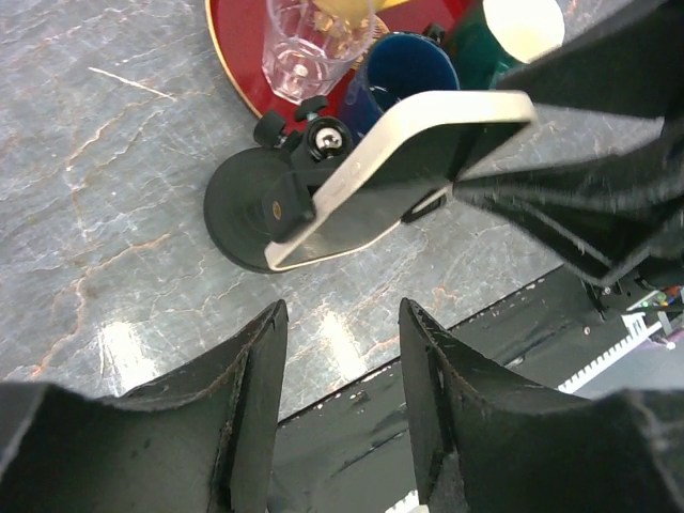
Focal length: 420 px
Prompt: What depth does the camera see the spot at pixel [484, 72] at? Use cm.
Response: Roughly 36.3cm.

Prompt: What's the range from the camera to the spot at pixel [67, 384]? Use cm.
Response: Roughly 31.0cm.

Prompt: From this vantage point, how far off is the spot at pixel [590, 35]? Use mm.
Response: Roughly 176mm.

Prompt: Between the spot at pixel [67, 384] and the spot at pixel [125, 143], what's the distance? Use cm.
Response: Roughly 19.3cm.

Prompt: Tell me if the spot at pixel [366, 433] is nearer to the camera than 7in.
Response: No.

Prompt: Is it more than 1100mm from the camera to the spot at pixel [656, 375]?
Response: No.

